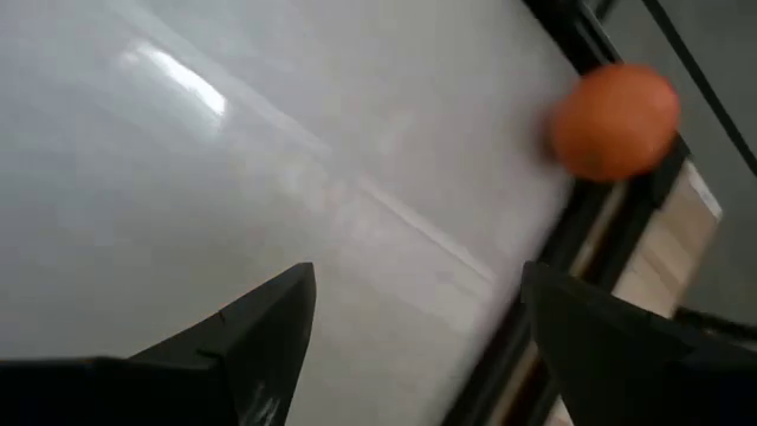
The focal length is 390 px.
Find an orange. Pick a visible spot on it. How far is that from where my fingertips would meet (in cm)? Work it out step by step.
Where the fingertips would meet: pixel (422, 280), depth ≈ 10.9 cm
Orange: pixel (613, 124), depth ≈ 23.1 cm
Forward = object depth − fingertip depth = 23.1 − 10.9 = 12.2 cm
Right of the fingertips ≈ 12.8 cm
Down from the fingertips ≈ -7.3 cm
Straight-line distance = √(forward² + right² + down²) = √(12.2² + 12.8² + (-7.3)²) = 19.1 cm
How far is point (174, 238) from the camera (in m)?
0.190
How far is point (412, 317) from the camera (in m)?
0.250
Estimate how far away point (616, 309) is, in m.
0.075
